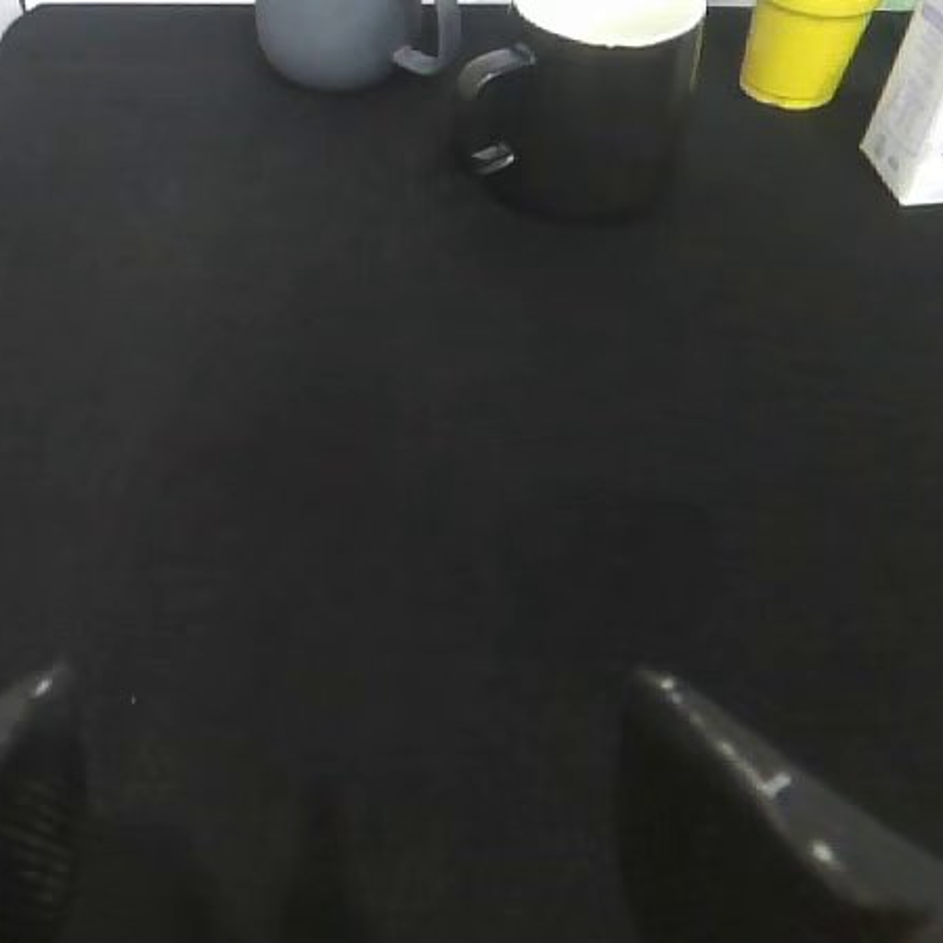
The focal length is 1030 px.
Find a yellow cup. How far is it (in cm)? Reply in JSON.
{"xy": [803, 40], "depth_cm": 50.9}
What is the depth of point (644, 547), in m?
0.34
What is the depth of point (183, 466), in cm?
37.3
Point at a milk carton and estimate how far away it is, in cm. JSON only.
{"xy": [929, 137], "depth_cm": 45.4}
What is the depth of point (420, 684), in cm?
31.1
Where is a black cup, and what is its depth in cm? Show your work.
Position in the image: (568, 114)
Edge pixels: (457, 108), (688, 108)
Apparent size = 688 − 457 = 231 px
Actual size ≈ 9.7 cm
Depth = focal length × actual size / apparent size = 1030 × 9.7 / 231 = 43.3 cm
